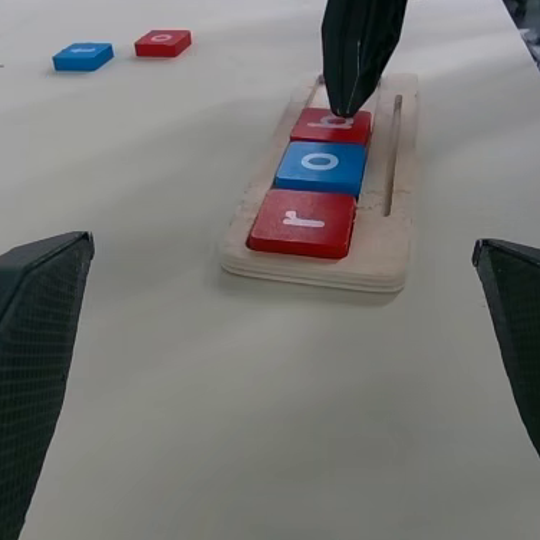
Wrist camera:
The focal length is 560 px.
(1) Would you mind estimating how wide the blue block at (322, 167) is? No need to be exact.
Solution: 3 cm.
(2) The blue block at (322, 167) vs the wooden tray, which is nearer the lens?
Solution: The wooden tray.
